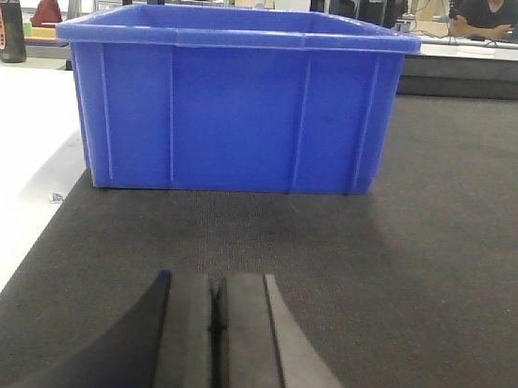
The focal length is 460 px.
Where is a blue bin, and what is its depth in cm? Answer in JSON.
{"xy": [240, 105], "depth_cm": 46.6}
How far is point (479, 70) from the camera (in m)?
1.070
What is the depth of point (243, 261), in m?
0.386
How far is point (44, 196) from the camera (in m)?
0.551
